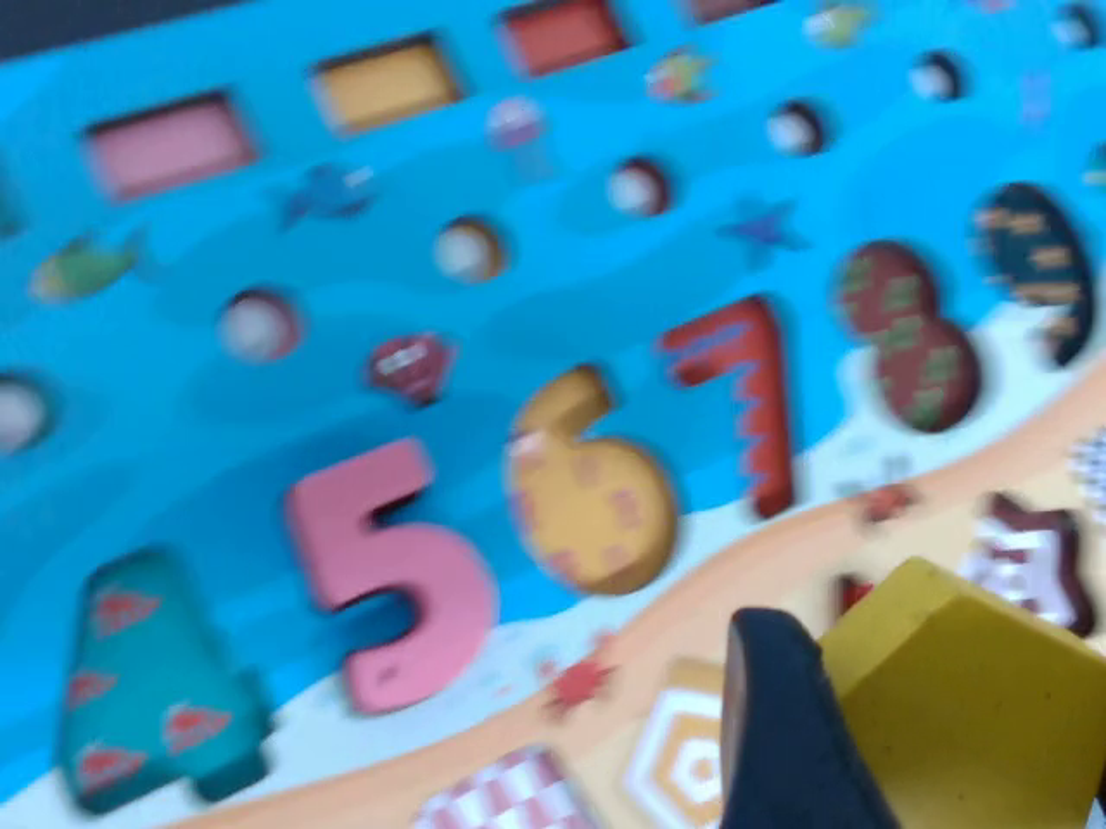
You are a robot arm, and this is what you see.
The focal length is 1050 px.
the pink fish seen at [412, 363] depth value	6.9 in
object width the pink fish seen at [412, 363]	0.5 in
